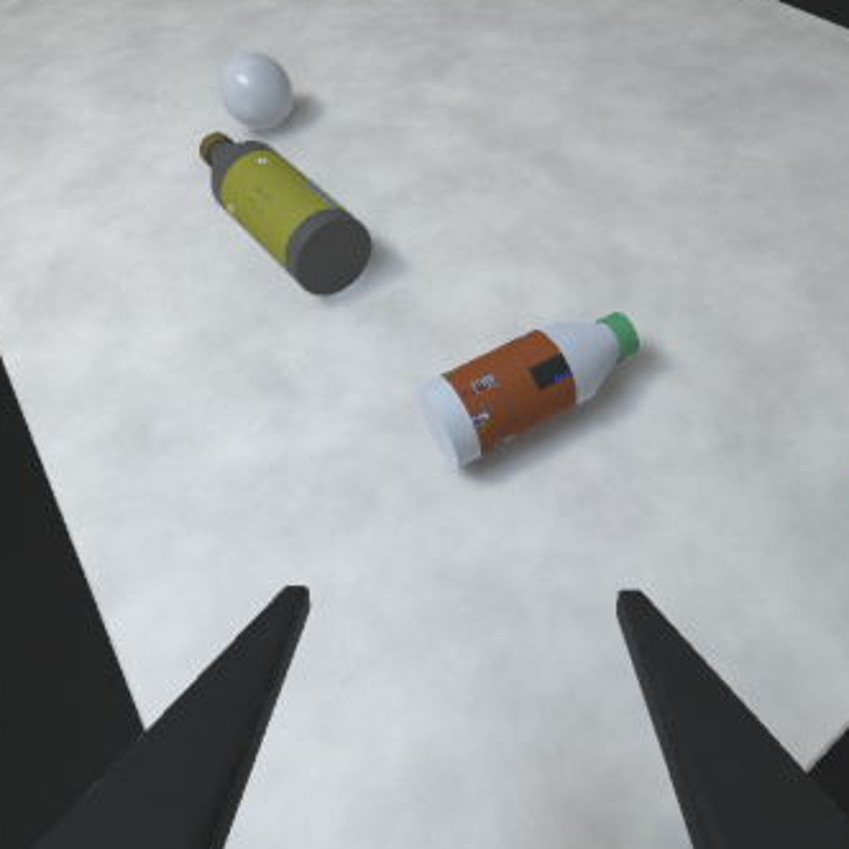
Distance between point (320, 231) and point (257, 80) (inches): 8.9 inches
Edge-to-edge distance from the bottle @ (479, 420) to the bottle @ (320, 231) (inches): 5.2 inches
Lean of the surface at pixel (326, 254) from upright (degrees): 0 degrees
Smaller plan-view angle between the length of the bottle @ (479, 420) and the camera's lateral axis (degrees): 27 degrees
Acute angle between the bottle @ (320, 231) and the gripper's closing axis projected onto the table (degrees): 49 degrees
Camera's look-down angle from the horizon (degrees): 56 degrees
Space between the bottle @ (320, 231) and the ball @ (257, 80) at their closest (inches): 1.7 inches
